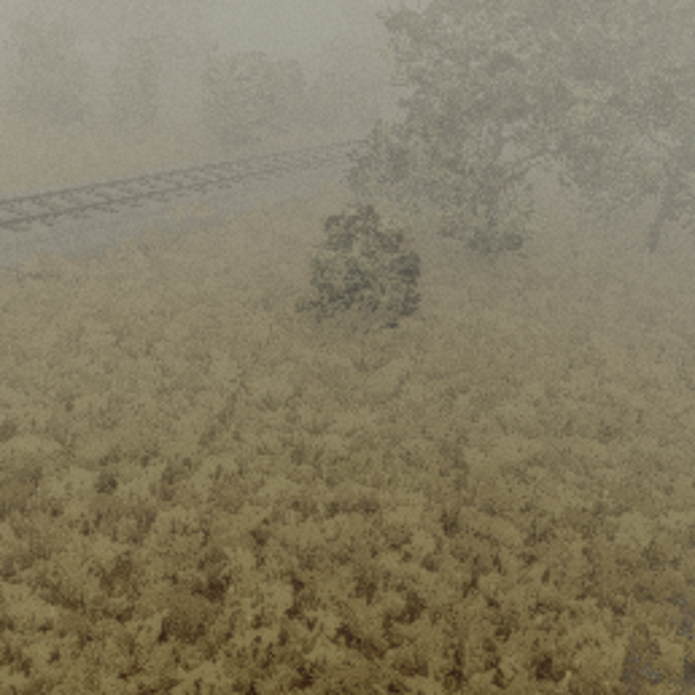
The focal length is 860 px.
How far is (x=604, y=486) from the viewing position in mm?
15432

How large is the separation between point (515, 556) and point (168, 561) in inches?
205

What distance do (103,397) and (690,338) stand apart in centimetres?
1455

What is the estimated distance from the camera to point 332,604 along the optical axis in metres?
11.8

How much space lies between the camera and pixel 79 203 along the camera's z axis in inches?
1012

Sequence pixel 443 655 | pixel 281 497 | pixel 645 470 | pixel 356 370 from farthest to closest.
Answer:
pixel 356 370 → pixel 645 470 → pixel 281 497 → pixel 443 655

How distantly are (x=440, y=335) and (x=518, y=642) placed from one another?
34.0 feet

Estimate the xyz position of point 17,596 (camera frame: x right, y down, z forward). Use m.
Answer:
(-4.15, 3.12, 11.41)

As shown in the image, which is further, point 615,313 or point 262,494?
point 615,313

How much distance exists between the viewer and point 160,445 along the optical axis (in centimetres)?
1459

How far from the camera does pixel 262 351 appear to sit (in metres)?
19.0

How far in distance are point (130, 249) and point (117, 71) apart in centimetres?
1710

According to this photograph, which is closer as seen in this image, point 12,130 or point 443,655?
point 443,655

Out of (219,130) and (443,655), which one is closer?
(443,655)

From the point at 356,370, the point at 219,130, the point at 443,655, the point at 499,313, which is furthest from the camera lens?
the point at 219,130

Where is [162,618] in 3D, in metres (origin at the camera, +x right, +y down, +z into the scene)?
(-2.37, 3.49, 11.63)

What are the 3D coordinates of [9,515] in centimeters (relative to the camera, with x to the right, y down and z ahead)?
(-494, 244, 1319)

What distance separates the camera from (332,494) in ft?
46.2

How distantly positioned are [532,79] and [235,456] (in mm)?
15956

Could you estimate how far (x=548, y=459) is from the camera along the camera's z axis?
1581cm

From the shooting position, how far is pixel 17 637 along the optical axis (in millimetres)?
10763

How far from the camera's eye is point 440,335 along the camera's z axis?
2071 cm

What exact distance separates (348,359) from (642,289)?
1234 cm
